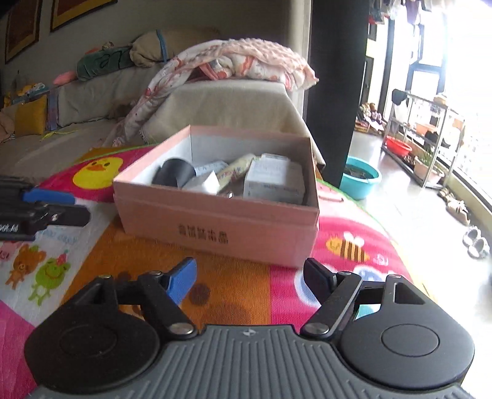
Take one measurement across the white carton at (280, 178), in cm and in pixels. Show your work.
Real span ≈ 6.7 cm
Edge pixels: (246, 174), (303, 182)
Span in the image = √((303 − 246)² + (182 − 174)²) = 58 px
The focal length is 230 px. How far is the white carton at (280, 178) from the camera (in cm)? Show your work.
Distance from the camera = focal length × real span ÷ span in the image = 230 × 6.7 ÷ 58 = 26.6 cm
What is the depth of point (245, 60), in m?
0.42
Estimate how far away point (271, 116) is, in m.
0.43
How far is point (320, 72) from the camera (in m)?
0.78
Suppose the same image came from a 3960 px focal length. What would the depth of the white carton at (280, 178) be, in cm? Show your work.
Distance from the camera = focal length × real span ÷ span in the image = 3960 × 6.7 ÷ 58 = 457.4 cm
